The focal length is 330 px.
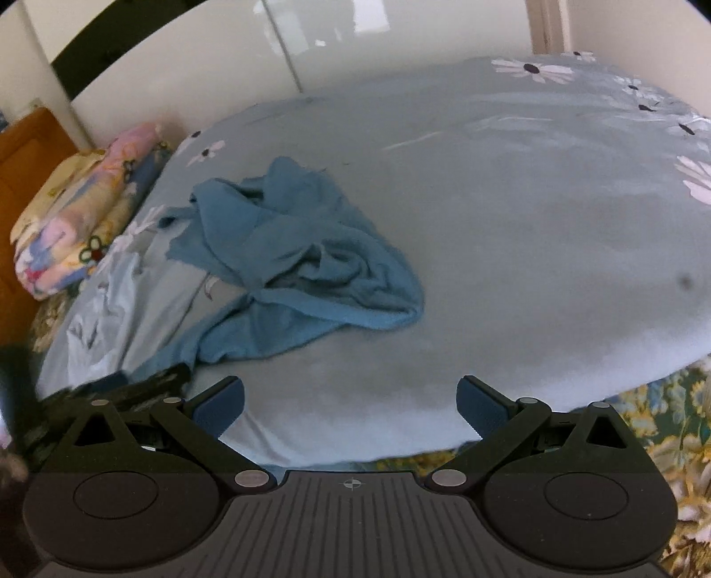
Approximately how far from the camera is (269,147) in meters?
0.663

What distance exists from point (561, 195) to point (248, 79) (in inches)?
51.28

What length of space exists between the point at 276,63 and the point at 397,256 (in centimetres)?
122.5

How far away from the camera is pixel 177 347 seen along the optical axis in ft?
1.051

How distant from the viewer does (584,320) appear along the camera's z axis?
22.6 cm

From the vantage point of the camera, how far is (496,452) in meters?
0.065

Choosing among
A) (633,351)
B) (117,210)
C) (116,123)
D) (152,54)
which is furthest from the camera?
(116,123)

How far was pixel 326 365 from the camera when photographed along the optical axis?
28.1 cm

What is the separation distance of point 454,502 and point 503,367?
0.675 ft

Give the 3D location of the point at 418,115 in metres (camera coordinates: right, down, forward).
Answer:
(0.128, -0.363, 0.555)

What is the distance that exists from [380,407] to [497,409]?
0.157m

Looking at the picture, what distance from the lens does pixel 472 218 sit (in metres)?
0.336

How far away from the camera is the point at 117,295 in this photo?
0.427 m

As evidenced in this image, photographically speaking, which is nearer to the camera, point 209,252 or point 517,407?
point 517,407

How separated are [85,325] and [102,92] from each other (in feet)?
4.512

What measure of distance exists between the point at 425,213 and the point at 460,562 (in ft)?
1.196

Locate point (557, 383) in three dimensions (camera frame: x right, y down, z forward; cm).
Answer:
(15.8, 6.0, 21.5)

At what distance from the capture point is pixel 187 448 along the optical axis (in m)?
0.065

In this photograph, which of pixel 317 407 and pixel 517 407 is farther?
pixel 317 407

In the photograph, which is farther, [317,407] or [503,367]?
[317,407]

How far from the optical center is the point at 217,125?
961 mm

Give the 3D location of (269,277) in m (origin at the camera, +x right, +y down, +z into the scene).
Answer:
(-0.090, -0.030, 0.354)

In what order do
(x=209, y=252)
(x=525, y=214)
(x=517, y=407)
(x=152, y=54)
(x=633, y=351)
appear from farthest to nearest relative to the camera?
(x=152, y=54) → (x=209, y=252) → (x=525, y=214) → (x=633, y=351) → (x=517, y=407)
